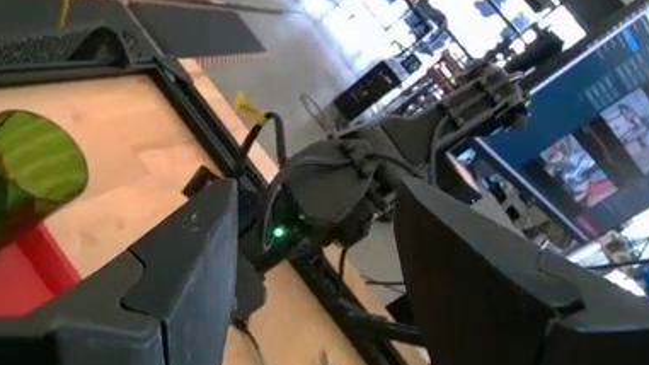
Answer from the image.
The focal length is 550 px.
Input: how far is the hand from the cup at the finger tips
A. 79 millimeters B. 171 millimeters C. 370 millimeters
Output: C. 370 millimeters
